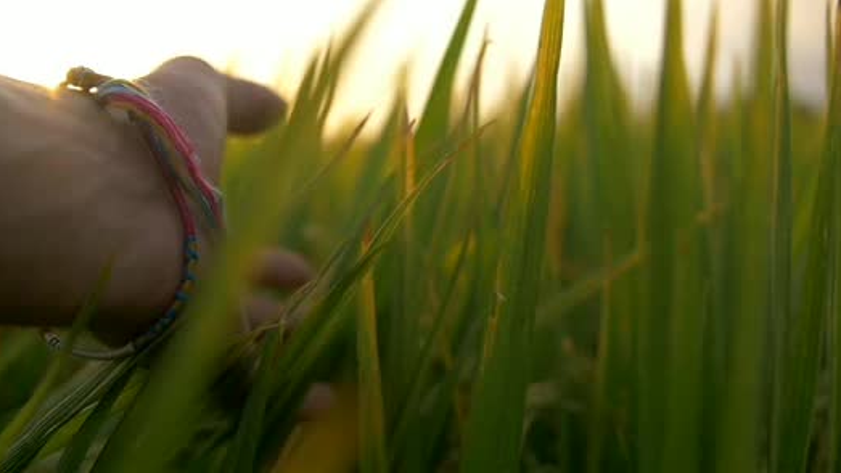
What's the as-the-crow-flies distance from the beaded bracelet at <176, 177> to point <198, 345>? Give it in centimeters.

Approximately 13.5 centimeters.

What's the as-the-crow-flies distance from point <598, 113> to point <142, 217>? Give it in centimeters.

Approximately 17.3 centimeters.

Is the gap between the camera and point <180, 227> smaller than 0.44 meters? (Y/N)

Y.

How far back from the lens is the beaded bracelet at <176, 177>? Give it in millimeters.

Approximately 353 millimeters.

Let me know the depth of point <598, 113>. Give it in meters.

Approximately 0.465 meters.

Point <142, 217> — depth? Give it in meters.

Approximately 0.341 meters.

